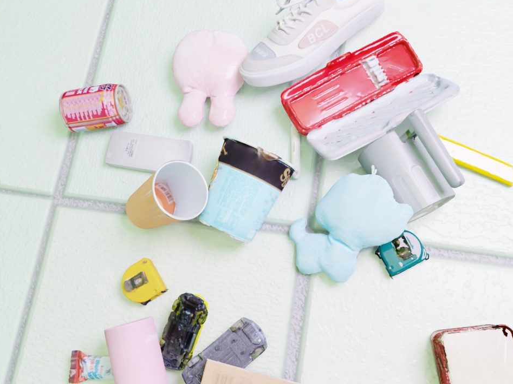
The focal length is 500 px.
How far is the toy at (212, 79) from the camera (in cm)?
75.1
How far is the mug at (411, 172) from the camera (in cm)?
62.0
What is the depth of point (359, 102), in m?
0.648
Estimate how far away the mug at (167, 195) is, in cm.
67.5
